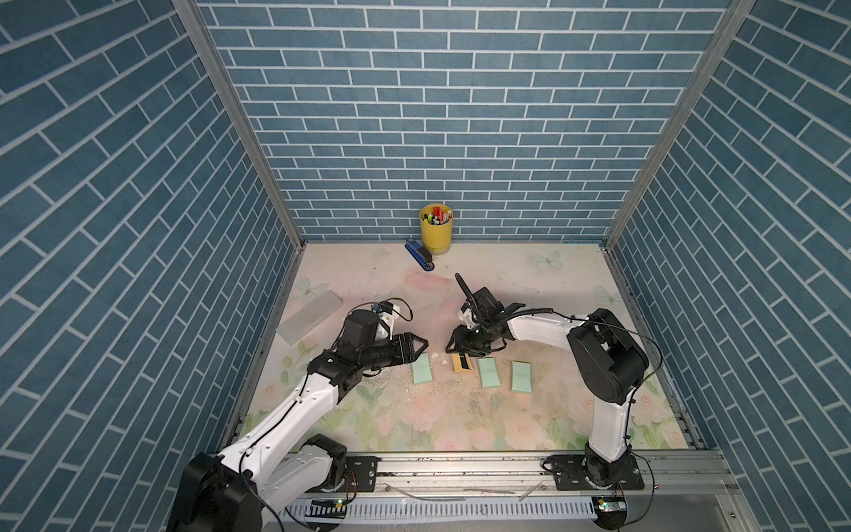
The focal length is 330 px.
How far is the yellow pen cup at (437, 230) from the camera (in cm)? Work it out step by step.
Real span ~ 18.5 cm
Edge pixels: (437, 203), (437, 256)
Apparent span = 256 - 203 = 53 px
Distance from the camera = focal length * real span / apparent span = 330 * 18.5 / 53 = 115.2 cm
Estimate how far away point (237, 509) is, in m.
0.382
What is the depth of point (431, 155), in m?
0.993
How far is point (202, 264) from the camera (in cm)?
77.2
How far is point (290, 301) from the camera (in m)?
1.065
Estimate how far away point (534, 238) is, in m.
1.274
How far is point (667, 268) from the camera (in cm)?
96.2
